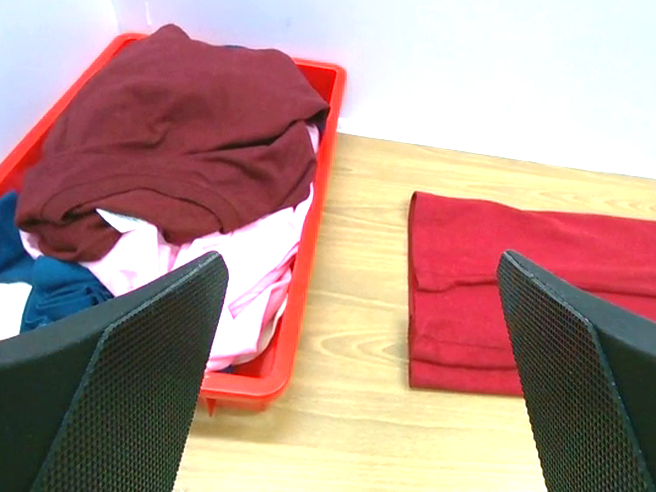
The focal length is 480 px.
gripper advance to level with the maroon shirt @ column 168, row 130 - 245 mm
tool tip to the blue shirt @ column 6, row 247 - 385 mm
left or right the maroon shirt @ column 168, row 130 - left
